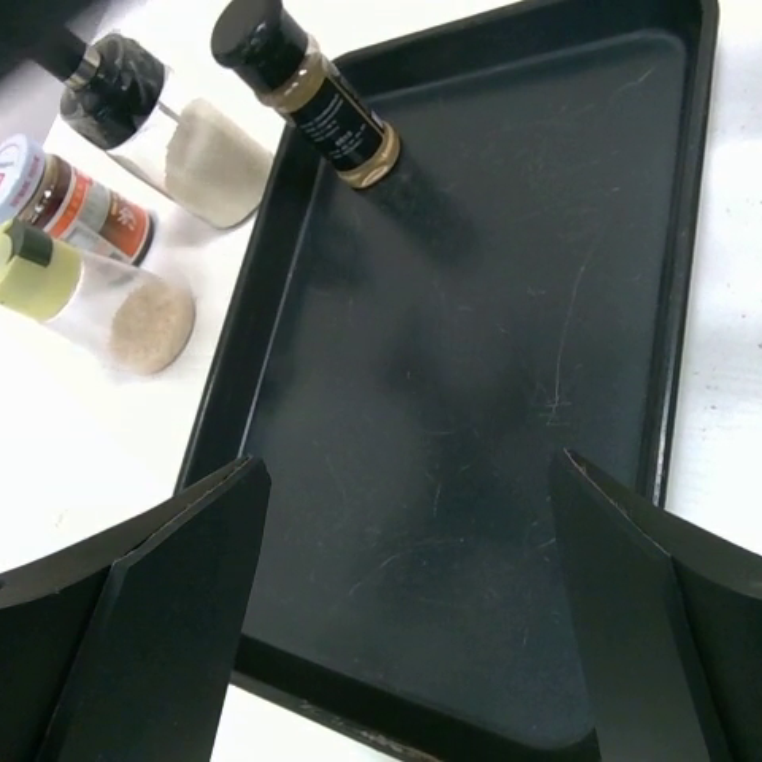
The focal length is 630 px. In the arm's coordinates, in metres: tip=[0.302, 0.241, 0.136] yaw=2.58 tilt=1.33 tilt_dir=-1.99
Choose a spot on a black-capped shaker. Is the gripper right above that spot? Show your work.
Black-capped shaker: pixel (211, 143)
Going straight down, the gripper lands at: (566, 541)
Gap right in the picture ≈ -0.167 m
Gap up in the picture ≈ 0.235 m
Picture right, in the arm's axes = (cos(yaw), sin(yaw)) = (cos(2.58), sin(2.58)) = (-0.846, 0.533)
Picture up, in the arm's axes = (-sin(yaw), cos(yaw)) = (-0.533, -0.846)
Move = gap right · picture right + gap up · picture up = -0.167 · (-0.846, 0.533) + 0.235 · (-0.533, -0.846) = (0.016, -0.288) m
New position = tip + move = (0.302, 0.241) + (0.016, -0.288) = (0.318, -0.047) m
Length of the move = √(0.016² + (-0.288)²) = 0.288 m
Lined up (within 0.02 m)? 0.288 ≥ 0.02, so no
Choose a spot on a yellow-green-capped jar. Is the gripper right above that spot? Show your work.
Yellow-green-capped jar: pixel (35, 267)
Going straight down, the gripper lands at: (566, 541)
Gap right in the picture ≈ -0.233 m
Gap up in the picture ≈ 0.147 m
Picture right, in the arm's axes = (cos(yaw), sin(yaw)) = (cos(2.58), sin(2.58)) = (-0.846, 0.533)
Picture up, in the arm's axes = (-sin(yaw), cos(yaw)) = (-0.533, -0.846)
Move = gap right · picture right + gap up · picture up = -0.233 · (-0.846, 0.533) + 0.147 · (-0.533, -0.846) = (0.119, -0.249) m
New position = tip + move = (0.302, 0.241) + (0.119, -0.249) = (0.421, -0.008) m
Length of the move = √(0.119² + (-0.249)²) = 0.276 m
Lined up (within 0.02 m)? 0.276 ≥ 0.02, so no
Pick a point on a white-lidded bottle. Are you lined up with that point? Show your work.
White-lidded bottle: pixel (70, 197)
Going straight down, the gripper lands at: (566, 541)
Gap right in the picture ≈ -0.284 m
Gap up in the picture ≈ 0.238 m
Picture right, in the arm's axes = (cos(yaw), sin(yaw)) = (cos(2.58), sin(2.58)) = (-0.846, 0.533)
Picture up, in the arm's axes = (-sin(yaw), cos(yaw)) = (-0.533, -0.846)
Move = gap right · picture right + gap up · picture up = -0.284 · (-0.846, 0.533) + 0.238 · (-0.533, -0.846) = (0.113, -0.353) m
New position = tip + move = (0.302, 0.241) + (0.113, -0.353) = (0.415, -0.112) m
Length of the move = √(0.113² + (-0.353)²) = 0.371 m
Lined up (within 0.02 m)? 0.371 ≥ 0.02, so no
